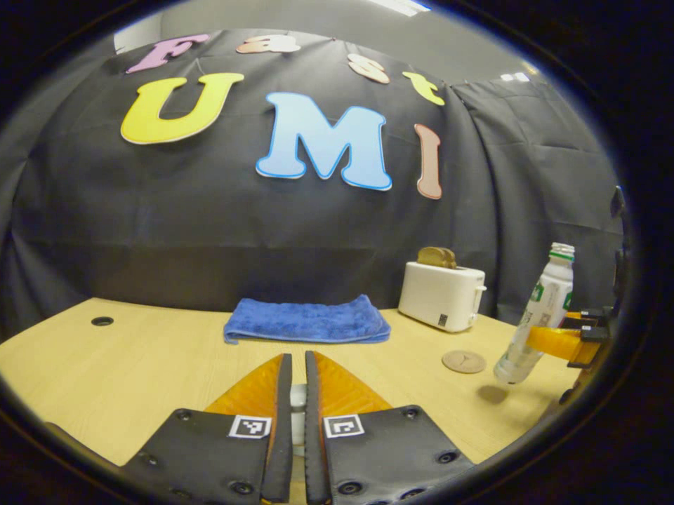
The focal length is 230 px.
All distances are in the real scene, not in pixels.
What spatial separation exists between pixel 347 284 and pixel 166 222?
48.7 cm

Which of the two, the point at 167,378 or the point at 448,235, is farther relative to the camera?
the point at 448,235

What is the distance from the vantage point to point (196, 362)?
27.0 centimetres

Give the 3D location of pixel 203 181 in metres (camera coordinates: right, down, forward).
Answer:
(-0.294, -0.189, 0.417)

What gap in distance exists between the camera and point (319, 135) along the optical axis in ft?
1.702

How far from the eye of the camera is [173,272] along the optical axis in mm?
421

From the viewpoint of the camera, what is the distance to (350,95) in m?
0.556

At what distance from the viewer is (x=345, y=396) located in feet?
0.274

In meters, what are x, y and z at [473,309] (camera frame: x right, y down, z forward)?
(0.350, 0.154, 0.469)

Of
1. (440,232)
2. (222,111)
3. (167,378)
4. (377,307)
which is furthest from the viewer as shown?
(440,232)

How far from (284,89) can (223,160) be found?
0.325m

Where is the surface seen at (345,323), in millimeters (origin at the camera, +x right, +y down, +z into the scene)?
(22, 176, 469)

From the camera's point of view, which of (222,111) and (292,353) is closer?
(292,353)

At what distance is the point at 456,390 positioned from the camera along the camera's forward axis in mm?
249

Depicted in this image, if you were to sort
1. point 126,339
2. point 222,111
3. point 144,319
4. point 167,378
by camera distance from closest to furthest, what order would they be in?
point 167,378
point 126,339
point 144,319
point 222,111

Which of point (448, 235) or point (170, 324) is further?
point (448, 235)

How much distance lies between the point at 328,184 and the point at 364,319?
1.234 ft

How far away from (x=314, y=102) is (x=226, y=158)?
32.7cm

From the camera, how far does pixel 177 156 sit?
38.1cm

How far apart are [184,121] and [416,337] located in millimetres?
824

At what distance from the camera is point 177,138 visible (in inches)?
14.62

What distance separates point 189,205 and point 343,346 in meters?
0.482

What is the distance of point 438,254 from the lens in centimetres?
55.0
